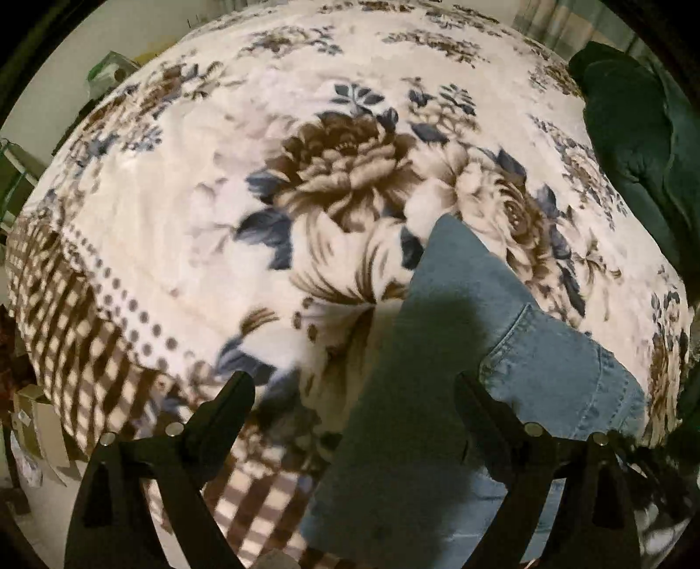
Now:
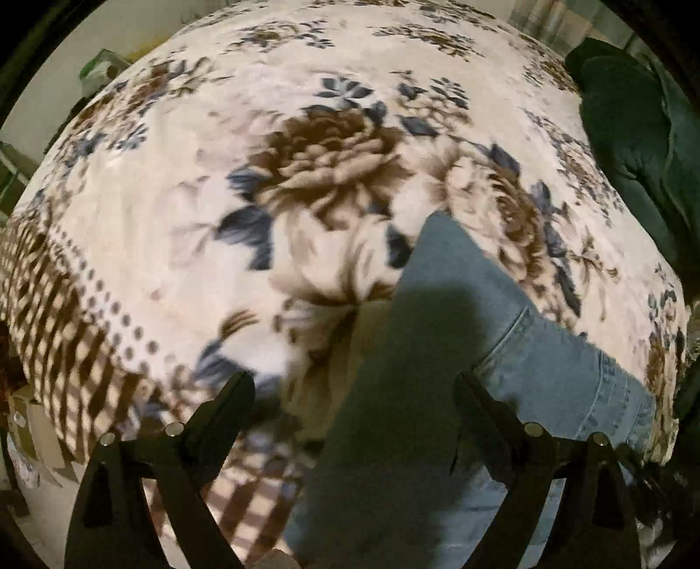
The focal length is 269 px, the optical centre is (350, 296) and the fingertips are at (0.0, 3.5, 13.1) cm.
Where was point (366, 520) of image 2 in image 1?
[373, 519]
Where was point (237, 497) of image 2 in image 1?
[254, 491]
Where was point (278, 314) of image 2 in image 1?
[297, 312]
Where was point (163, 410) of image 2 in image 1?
[181, 405]
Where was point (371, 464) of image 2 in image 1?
[378, 464]
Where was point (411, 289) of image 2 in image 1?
[418, 290]
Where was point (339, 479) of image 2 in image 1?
[350, 479]
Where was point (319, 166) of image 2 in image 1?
[335, 171]
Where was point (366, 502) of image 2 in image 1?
[373, 501]
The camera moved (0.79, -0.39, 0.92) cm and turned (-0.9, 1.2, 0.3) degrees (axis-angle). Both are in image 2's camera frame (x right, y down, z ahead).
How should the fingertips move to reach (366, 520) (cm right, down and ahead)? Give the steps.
Match in image 1: (373, 519)
Lens distortion: too large to triangulate
Depth by eye ≈ 13.8 cm
Right of the camera ≈ 1.1 cm
Down from the camera ≈ 15.5 cm
Offset = (right, down, depth) − fingertips = (1.1, 15.5, 13.8) − (0.0, 3.5, 13.1) = (1.1, 12.0, 0.7) cm
Would closing now pinch that exact spot? no
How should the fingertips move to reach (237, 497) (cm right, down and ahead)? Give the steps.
Match in image 1: (254, 491)
Lens distortion: too large to triangulate
Depth by eye ≈ 14.2 cm
Right of the camera ≈ -8.2 cm
Down from the camera ≈ 14.6 cm
Offset = (right, down, depth) − fingertips = (-8.2, 14.6, 14.2) − (0.0, 3.5, 13.1) = (-8.2, 11.1, 1.1) cm
Would closing now pinch that exact spot? no
